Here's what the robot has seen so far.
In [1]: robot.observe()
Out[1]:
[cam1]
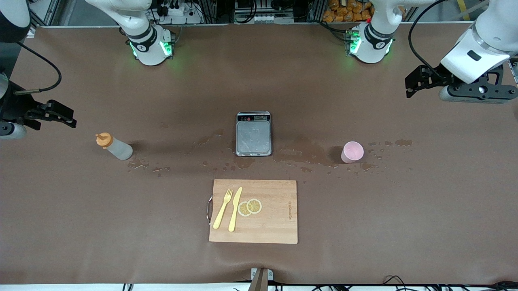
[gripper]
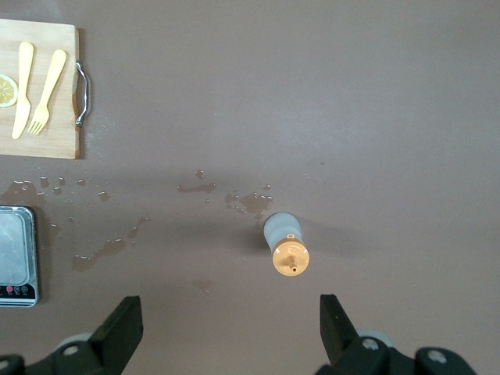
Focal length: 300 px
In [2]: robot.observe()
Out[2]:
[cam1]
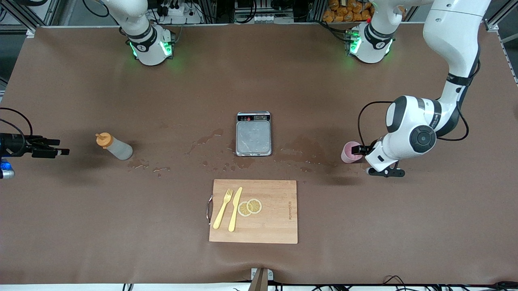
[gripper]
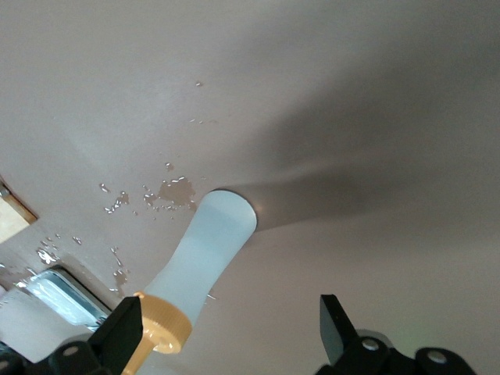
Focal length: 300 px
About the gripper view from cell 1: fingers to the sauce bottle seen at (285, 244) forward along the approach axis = 27 centimetres.
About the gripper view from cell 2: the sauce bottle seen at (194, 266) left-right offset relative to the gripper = Left by 4 centimetres.
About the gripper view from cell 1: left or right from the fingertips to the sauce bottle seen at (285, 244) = Right.
